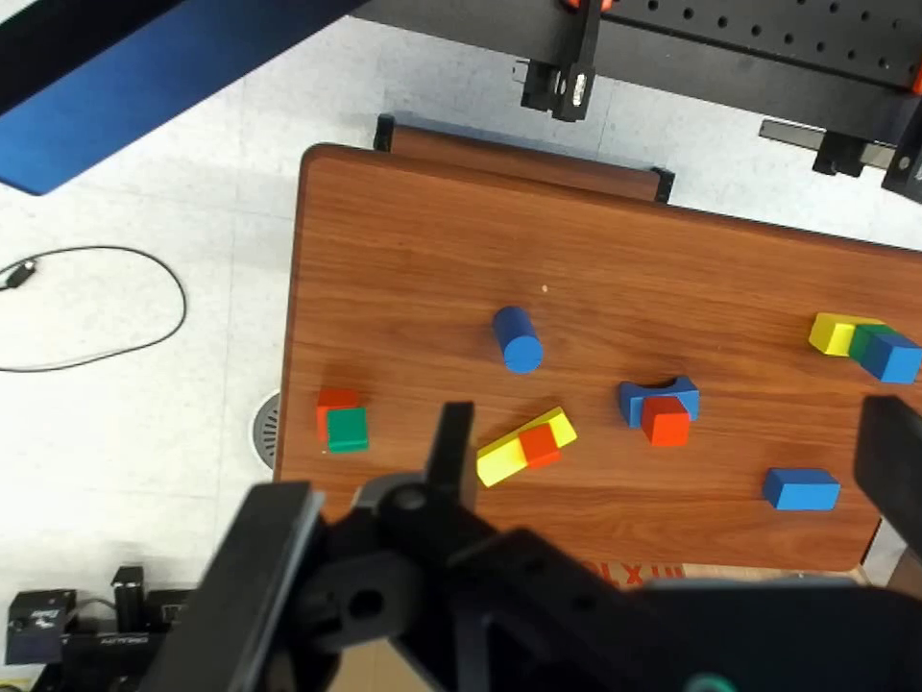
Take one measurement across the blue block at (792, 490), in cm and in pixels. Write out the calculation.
Real size ≈ 6.8 cm
Edges: (763, 490), (838, 490)
Apparent size = 838 − 763 = 75 px
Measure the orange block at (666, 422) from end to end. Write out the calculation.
Real size ≈ 4.0 cm
Edges: (666, 396), (666, 445)
Apparent size = 445 − 396 = 49 px
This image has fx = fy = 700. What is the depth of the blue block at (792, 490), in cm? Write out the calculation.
Depth = focal length × real size / apparent size = 700 × 6.8 / 75 = 63.5 cm
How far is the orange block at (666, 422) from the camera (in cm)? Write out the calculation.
Depth = focal length × real size / apparent size = 700 × 4.0 / 49 = 57.1 cm
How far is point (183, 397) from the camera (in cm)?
131.1
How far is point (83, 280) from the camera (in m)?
1.190
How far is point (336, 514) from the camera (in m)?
0.603
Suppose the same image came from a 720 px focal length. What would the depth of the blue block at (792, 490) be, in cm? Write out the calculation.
Depth = focal length × real size / apparent size = 720 × 6.8 / 75 = 65.3 cm
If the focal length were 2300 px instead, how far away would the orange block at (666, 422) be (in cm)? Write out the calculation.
Depth = focal length × real size / apparent size = 2300 × 4.0 / 49 = 187.8 cm
